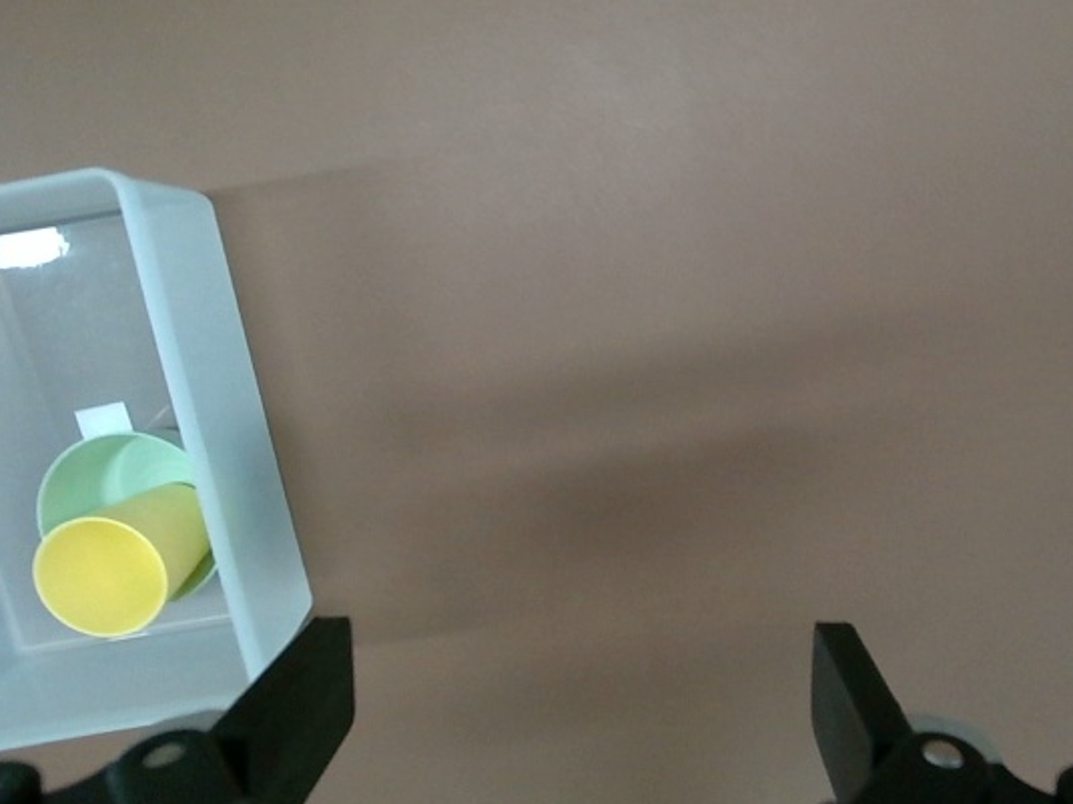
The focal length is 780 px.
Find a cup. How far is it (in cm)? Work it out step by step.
Location: (115, 562)
Opposite edges: (103, 507), (147, 623)
Apparent span = √((147 - 103)² + (623 - 507)²) = 124 px
True span ≈ 7.5 cm
Distance = focal length · true span / apparent span = 780 · 7.5 / 124 = 47.2 cm
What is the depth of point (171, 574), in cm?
46.6
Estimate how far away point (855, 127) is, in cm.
50.3
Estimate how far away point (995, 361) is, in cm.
53.0
